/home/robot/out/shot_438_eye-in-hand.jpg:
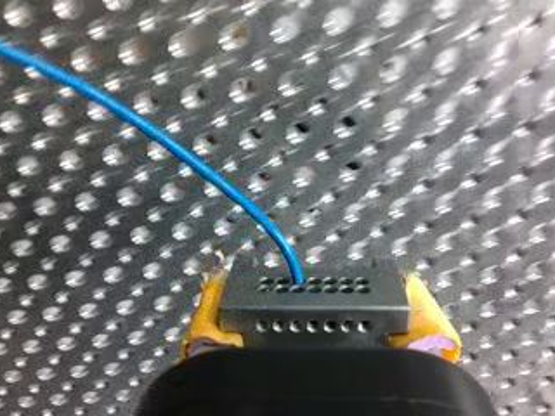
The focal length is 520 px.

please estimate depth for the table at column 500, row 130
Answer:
20.8 cm
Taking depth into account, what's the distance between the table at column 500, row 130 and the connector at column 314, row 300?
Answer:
13.6 cm
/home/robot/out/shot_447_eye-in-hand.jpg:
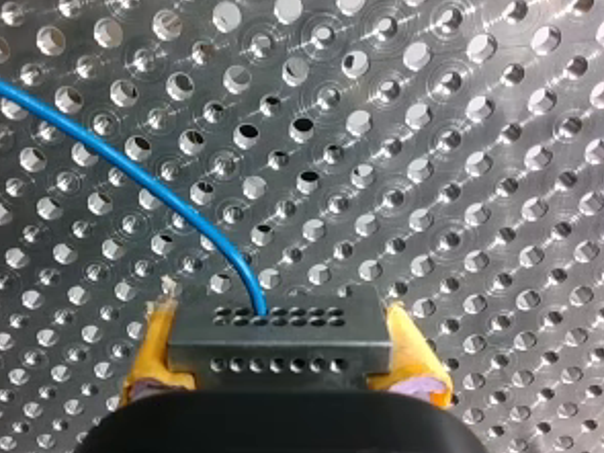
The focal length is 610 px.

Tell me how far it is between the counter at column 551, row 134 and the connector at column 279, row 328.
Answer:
14.7 cm
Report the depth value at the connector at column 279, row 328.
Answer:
11.5 cm
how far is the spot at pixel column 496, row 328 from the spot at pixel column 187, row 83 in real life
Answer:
15.7 cm
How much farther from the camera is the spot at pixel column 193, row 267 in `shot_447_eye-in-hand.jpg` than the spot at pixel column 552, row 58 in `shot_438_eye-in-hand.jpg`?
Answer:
5.4 cm
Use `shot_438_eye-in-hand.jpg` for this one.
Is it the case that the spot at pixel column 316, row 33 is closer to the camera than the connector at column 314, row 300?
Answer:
no
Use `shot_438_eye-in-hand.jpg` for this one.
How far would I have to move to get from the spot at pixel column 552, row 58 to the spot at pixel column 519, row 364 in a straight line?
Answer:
15.6 cm
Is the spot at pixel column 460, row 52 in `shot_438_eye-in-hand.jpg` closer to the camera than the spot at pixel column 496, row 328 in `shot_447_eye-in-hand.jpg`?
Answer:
yes
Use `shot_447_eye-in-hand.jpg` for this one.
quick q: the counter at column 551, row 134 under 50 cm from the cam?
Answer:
yes
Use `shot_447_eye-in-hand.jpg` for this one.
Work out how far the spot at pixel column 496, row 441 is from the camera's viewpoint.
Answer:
28.6 cm
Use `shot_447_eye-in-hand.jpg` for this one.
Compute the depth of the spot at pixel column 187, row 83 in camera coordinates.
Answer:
21.1 cm
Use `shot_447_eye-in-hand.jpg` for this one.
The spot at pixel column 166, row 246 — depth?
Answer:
24.2 cm
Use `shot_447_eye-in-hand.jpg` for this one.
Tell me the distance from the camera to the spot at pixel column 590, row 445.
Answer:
28.6 cm
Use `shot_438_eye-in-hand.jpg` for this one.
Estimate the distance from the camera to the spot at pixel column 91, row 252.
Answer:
25.7 cm
